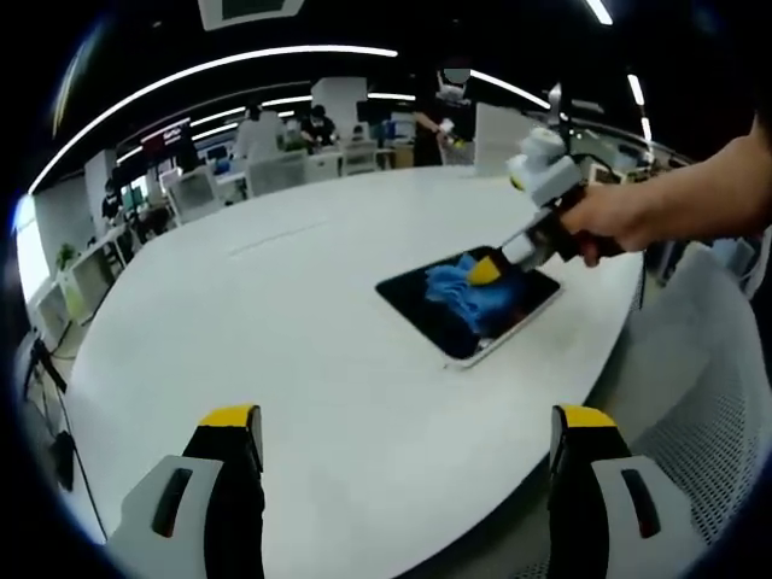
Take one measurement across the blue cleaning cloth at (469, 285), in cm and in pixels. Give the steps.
True span: about 9.8 cm
Edges: (441, 265), (506, 311)
Apparent span = sqrt((506 - 441)^2 + (311 - 265)^2) = 80 px
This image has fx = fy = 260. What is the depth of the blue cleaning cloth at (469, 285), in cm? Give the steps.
Depth = focal length * true span / apparent span = 260 * 9.8 / 80 = 31.9 cm
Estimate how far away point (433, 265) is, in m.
0.375
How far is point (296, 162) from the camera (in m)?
1.472
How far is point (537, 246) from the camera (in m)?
0.223
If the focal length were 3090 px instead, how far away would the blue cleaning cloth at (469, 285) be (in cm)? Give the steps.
Depth = focal length * true span / apparent span = 3090 * 9.8 / 80 = 378.5 cm
